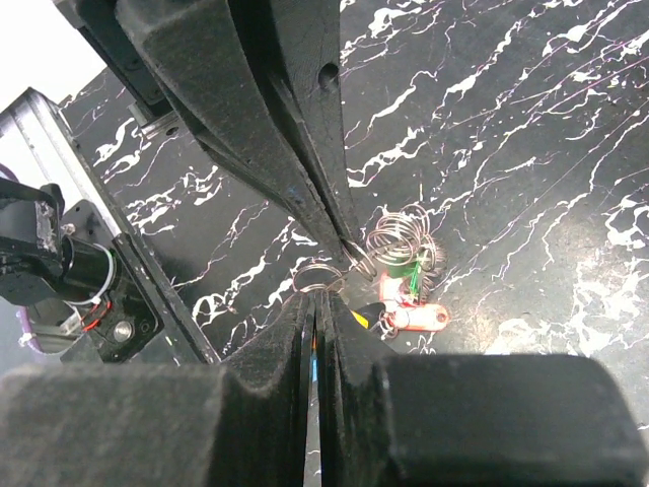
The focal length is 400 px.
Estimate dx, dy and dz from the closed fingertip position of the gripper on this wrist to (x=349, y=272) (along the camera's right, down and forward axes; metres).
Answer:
(0.029, 0.005, 0.205)

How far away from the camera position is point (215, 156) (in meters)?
0.173

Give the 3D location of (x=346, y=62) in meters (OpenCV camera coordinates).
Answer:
(0.022, -0.197, 0.424)

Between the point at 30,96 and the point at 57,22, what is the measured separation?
111 mm

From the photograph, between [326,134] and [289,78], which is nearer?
[289,78]

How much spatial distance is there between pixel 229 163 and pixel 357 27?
13.45 inches

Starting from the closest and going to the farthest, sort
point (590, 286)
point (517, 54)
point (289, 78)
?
point (289, 78) → point (590, 286) → point (517, 54)

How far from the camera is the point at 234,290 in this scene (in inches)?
14.91

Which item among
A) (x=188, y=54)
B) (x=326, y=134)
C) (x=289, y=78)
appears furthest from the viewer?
(x=326, y=134)

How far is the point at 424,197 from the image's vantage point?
1.167ft

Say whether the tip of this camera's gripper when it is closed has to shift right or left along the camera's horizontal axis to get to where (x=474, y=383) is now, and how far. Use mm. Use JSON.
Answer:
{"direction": "right", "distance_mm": 21}

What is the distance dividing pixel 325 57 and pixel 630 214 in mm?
308

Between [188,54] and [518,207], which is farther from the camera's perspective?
[518,207]

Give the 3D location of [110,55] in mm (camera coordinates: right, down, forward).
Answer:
(-54, -48, 99)

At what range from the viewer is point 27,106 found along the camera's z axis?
551 mm

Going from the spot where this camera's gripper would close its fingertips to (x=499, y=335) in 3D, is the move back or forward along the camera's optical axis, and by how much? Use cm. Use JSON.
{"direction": "forward", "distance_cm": 15.7}

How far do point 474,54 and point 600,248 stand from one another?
0.216 m

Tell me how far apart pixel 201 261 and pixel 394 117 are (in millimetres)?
238

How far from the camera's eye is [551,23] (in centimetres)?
37.4

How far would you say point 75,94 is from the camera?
532mm

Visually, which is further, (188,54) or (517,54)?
(517,54)

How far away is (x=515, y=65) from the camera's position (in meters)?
0.371

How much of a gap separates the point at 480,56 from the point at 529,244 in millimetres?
193

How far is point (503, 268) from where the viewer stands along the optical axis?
0.321 meters

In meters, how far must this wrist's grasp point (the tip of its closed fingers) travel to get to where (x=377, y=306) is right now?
0.199

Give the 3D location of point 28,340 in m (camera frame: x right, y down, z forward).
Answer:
(-0.321, 0.101, 0.427)

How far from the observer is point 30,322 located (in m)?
0.434
